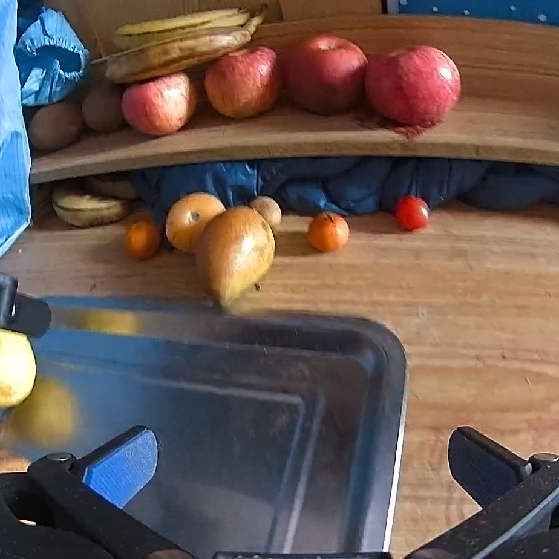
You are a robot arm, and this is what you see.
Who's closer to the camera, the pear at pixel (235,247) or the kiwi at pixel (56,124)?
the pear
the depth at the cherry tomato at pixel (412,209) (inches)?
12.6 inches
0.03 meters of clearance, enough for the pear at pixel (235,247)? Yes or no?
no
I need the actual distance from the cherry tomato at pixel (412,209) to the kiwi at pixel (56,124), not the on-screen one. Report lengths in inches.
13.9 inches
